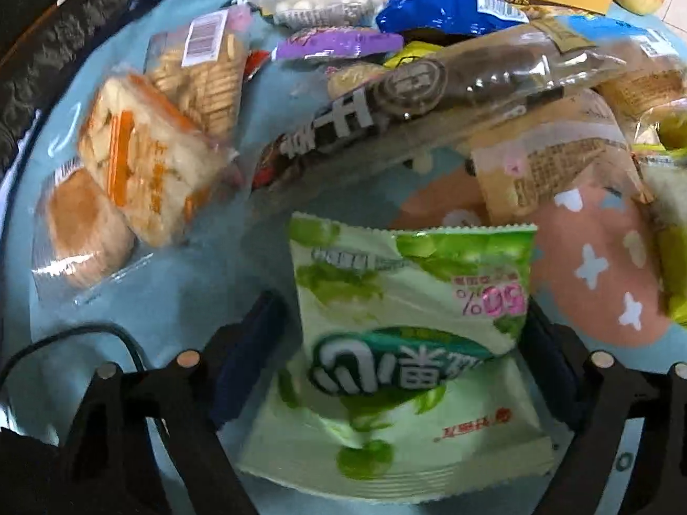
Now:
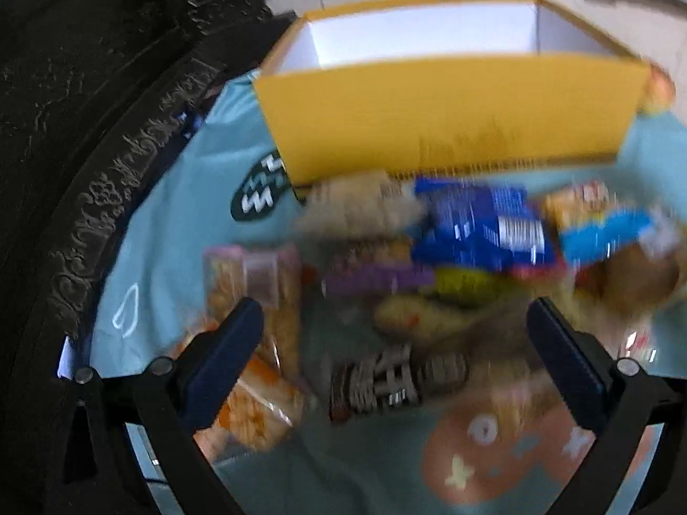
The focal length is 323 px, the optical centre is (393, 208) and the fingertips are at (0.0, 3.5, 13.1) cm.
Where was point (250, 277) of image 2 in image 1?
[193, 34]
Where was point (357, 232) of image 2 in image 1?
[321, 6]
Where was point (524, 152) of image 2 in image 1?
out of view
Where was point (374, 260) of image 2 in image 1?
[336, 29]
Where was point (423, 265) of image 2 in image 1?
[391, 33]
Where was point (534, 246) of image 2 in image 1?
[517, 18]
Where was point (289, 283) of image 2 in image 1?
[236, 41]
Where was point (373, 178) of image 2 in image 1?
out of view
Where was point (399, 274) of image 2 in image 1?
[362, 39]
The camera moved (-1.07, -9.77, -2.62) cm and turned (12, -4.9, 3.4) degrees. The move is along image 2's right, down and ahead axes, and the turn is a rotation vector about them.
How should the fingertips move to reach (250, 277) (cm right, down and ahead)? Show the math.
Same point in image 1: (193, 34)
Lens distortion: too large to triangulate
Depth ≈ 17.9 cm
Right of the camera ≈ -8.7 cm
Down from the camera ≈ 4.2 cm
From the fingertips = (right, down, depth) − fingertips = (-8.7, 4.2, 17.9) − (0.0, 3.5, 13.1) = (-8.7, 0.7, 4.8) cm
Between the fingers? no
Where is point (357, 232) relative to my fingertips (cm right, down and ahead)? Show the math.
Same point in image 1: (321, 6)
Lens distortion: too large to triangulate
Depth ≈ 20.5 cm
Right of the camera = (x − centre x) × depth ÷ focal length = (357 − 393) × 20.5 ÷ 323 = -2.3 cm
Down from the camera = (y − centre y) × depth ÷ focal length = (232 − 208) × 20.5 ÷ 323 = 1.5 cm
From the fingertips = (right, down, depth) − fingertips = (-2.3, 1.5, 20.5) − (0.0, 3.5, 13.1) = (-2.3, -2.0, 7.4) cm
Between the fingers? no
